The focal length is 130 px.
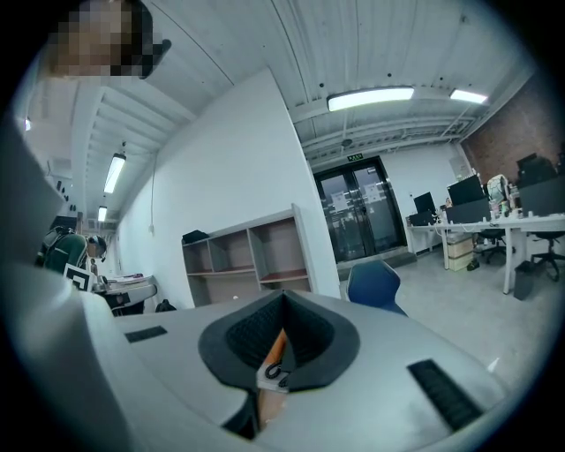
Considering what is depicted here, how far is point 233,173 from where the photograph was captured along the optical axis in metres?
0.877

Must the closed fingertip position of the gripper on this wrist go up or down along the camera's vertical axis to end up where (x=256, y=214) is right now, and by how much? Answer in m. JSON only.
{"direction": "up", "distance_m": 0.092}

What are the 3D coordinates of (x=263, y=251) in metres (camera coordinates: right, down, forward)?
(-0.114, 0.172, 0.747)

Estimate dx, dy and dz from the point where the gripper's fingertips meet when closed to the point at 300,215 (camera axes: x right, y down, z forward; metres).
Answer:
(0.093, -0.080, 0.549)

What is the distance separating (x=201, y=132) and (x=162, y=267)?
1.553 m

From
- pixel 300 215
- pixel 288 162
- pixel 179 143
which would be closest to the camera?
pixel 300 215

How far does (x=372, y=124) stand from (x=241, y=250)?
2864 mm

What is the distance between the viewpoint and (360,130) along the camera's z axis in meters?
1.944

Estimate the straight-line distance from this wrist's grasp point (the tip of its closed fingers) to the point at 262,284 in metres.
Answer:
0.605

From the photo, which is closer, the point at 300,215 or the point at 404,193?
the point at 300,215

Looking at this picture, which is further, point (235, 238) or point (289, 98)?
point (289, 98)

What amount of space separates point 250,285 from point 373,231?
3.208 m

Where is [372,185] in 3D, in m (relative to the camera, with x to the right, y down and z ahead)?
(2.272, -0.900, 2.924)

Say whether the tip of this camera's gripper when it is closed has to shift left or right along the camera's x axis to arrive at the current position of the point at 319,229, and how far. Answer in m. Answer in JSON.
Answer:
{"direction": "right", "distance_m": 0.194}

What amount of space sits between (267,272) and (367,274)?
84.9 centimetres

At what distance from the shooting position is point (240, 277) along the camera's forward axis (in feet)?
2.674

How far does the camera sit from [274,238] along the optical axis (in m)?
0.757

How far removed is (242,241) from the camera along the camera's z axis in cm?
83.2

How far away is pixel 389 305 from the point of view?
2.621 ft

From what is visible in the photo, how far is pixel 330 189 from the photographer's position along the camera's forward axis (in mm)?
3297

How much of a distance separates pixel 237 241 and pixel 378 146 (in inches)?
141.94

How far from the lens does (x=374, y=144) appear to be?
255.4cm

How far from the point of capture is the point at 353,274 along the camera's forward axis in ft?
3.257

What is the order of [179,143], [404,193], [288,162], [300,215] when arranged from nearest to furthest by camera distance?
1. [300,215]
2. [288,162]
3. [179,143]
4. [404,193]

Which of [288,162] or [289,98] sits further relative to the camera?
[289,98]

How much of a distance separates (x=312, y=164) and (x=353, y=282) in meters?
2.778

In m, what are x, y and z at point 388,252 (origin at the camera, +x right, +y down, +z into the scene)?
(2.503, 0.752, 2.609)
